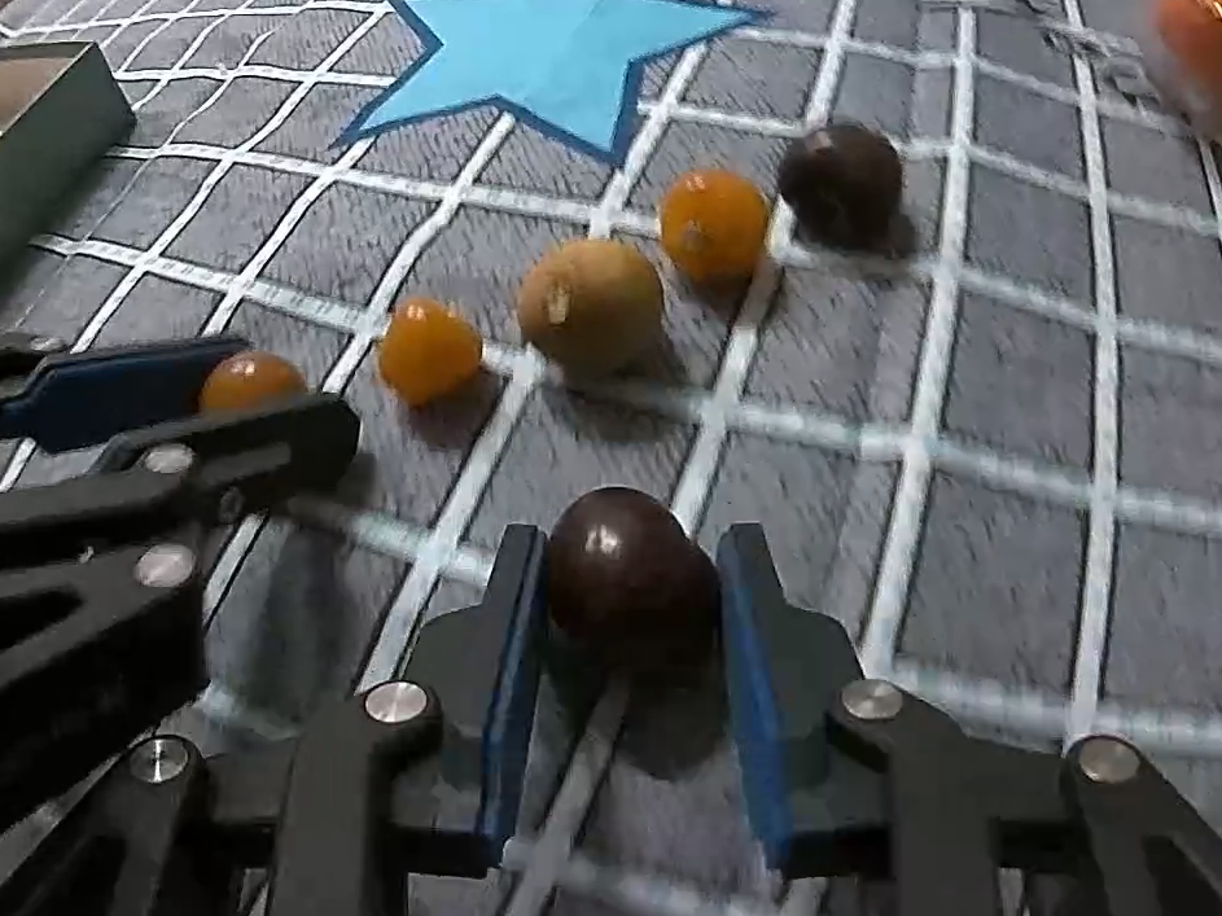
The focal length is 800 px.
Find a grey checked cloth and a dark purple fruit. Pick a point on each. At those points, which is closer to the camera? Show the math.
Grey checked cloth: at (1183, 459), depth: about 12.9 cm
Dark purple fruit: at (839, 178), depth: about 15.7 cm
Compare the depths: 12.9 < 15.7
Closer to the camera: grey checked cloth
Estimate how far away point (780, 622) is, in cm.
9.4
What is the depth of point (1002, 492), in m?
0.131
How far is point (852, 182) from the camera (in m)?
0.156
